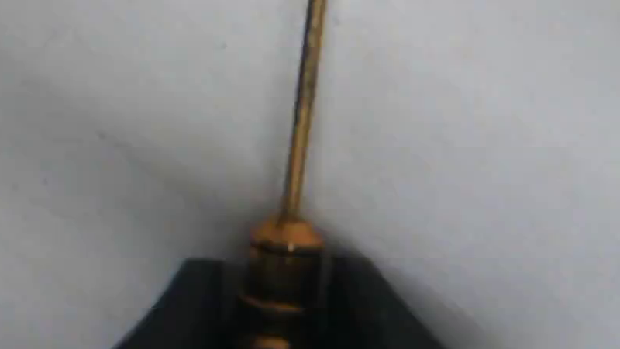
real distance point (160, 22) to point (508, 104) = 0.058 meters
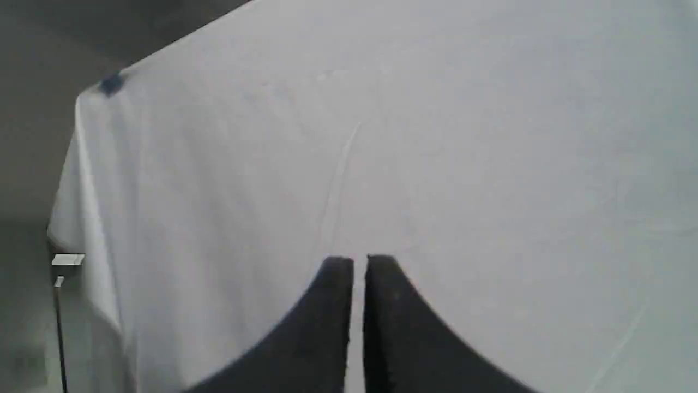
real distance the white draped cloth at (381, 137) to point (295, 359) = 0.439 meters
